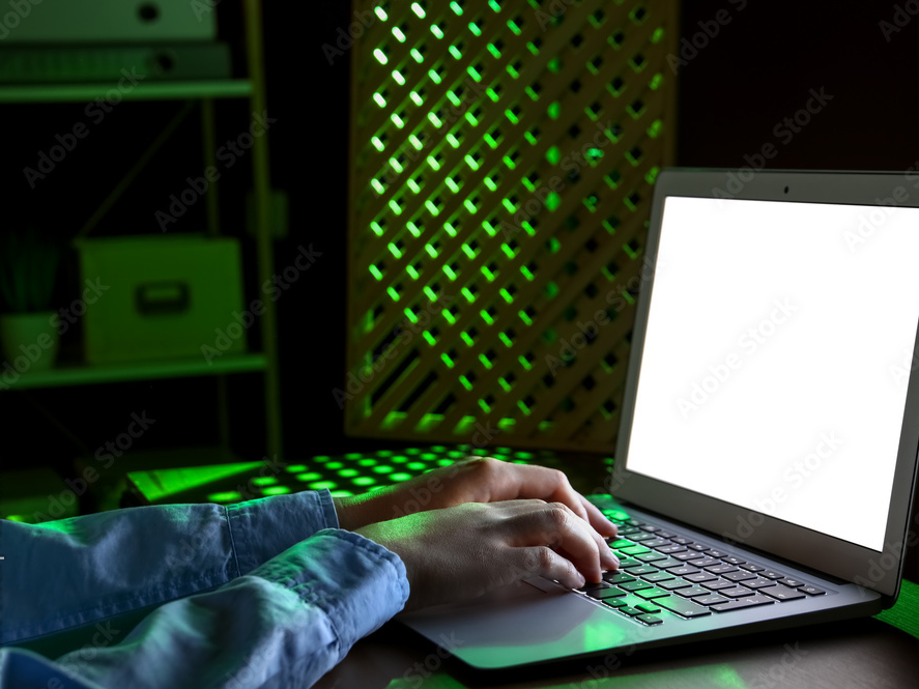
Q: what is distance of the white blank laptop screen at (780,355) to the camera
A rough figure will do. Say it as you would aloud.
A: One hundred five centimetres.
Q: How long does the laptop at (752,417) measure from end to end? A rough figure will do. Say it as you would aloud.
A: Thirty-six centimetres.
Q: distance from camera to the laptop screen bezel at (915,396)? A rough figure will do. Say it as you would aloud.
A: Ninety-five centimetres.
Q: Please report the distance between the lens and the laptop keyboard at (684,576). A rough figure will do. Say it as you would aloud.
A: Ninety-seven centimetres.
